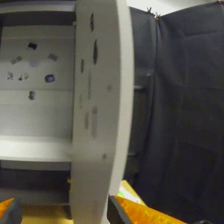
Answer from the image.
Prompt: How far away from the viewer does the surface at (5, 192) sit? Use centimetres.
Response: 51.7cm, roughly.

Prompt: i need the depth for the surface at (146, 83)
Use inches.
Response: I'd estimate 53.1in.

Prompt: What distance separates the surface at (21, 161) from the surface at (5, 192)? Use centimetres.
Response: Approximately 23.2cm.

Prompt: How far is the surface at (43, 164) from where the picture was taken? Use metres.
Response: It's 0.763m away.

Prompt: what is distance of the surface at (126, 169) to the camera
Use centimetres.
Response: That's 141.2cm.

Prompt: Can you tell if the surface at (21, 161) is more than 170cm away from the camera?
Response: no

